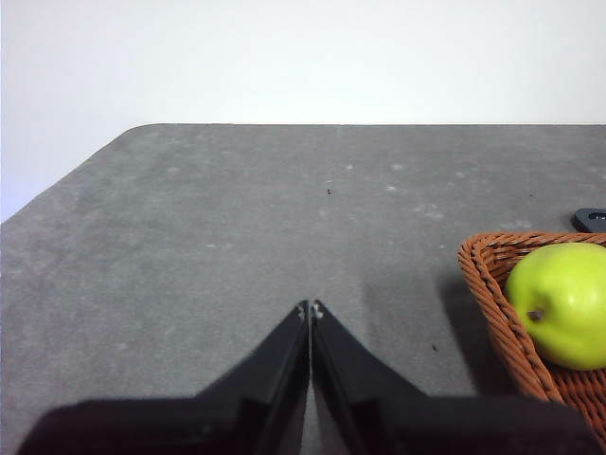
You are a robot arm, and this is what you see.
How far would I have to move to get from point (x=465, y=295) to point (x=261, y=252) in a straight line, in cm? approx 18 centimeters
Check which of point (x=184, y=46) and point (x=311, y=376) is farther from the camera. Point (x=184, y=46) is farther.
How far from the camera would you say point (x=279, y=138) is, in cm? The depth is 70 centimeters.
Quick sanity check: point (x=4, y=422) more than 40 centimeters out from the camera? no
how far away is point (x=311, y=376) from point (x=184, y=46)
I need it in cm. Close to 70 centimeters.
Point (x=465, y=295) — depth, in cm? Close to 35 centimeters.
